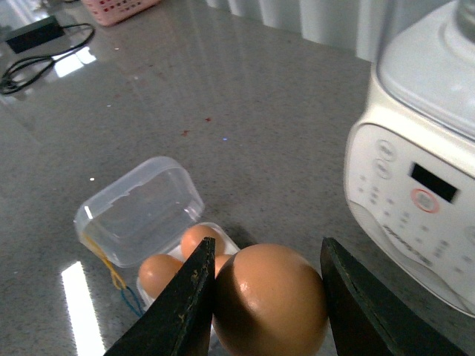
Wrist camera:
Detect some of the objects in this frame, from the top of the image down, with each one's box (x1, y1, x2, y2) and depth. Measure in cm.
white kitchen appliance: [345, 0, 475, 317]; 18.2 cm
black power adapter: [5, 16, 65, 53]; 94.0 cm
clear plastic container: [137, 222, 240, 352]; 28.7 cm

